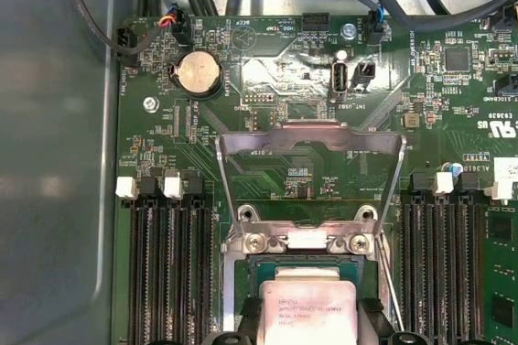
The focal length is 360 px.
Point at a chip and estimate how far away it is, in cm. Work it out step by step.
Position in the image: (456, 55)
Edges: (445, 59), (469, 59)
Size in pixels = 469 - 445 = 24 px
Physical size ≈ 1.1 cm
Distance from the camera = focal length × physical size / size in pixels = 360 × 1.1 / 24 = 16.5 cm
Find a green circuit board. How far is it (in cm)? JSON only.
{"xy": [432, 93], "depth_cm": 17.2}
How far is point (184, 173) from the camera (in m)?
0.170
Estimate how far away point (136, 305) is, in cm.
16.4
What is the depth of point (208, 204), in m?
0.169
